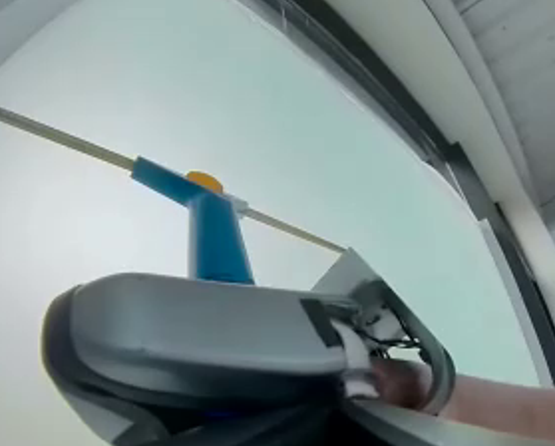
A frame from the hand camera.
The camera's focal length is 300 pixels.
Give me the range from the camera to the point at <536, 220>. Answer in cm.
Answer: 179.0
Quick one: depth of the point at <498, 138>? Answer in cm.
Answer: 153.4
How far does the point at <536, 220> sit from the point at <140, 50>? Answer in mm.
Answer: 2590
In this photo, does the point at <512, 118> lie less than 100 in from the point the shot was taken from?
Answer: Yes
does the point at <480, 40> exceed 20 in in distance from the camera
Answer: Yes
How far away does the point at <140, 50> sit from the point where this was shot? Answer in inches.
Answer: 12.8
